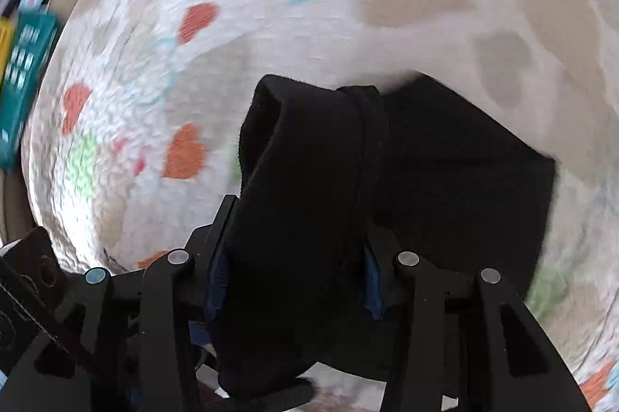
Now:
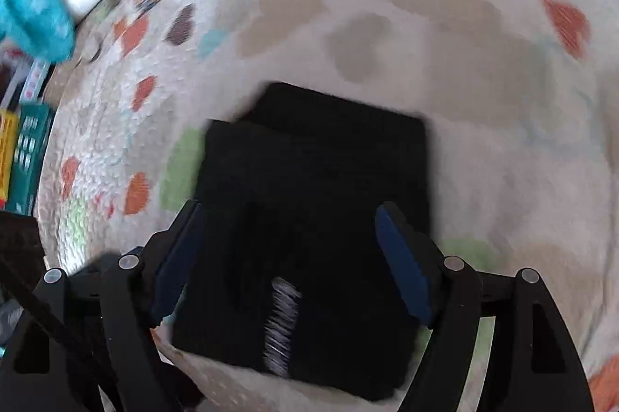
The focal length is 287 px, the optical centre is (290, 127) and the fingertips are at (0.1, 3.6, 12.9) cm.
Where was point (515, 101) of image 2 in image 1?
[601, 164]
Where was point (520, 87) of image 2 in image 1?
[606, 153]
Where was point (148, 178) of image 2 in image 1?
[205, 137]
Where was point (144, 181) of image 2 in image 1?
[198, 139]
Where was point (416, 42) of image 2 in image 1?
[550, 82]
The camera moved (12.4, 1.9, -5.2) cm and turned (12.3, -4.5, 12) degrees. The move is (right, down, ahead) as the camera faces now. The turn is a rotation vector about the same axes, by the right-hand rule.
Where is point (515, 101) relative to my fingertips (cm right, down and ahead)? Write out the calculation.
In image 1: (601, 164)
Lens distortion: too large to triangulate
Depth ~ 16.0 cm
Right of the camera ~ 16.3 cm
Down from the camera ~ -1.9 cm
Offset = (right, down, depth) - fingertips = (16.3, -1.9, 16.0) - (0.1, 3.6, 12.9) = (16.2, -5.5, 3.1) cm
Between the fingers? no
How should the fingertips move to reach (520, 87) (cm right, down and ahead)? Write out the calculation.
In image 1: (606, 153)
Lens distortion: too large to triangulate
Depth ~ 16.1 cm
Right of the camera ~ 17.2 cm
Down from the camera ~ -3.0 cm
Offset = (right, down, depth) - fingertips = (17.2, -3.0, 16.1) - (0.1, 3.6, 12.9) = (17.1, -6.6, 3.2) cm
Between the fingers? no
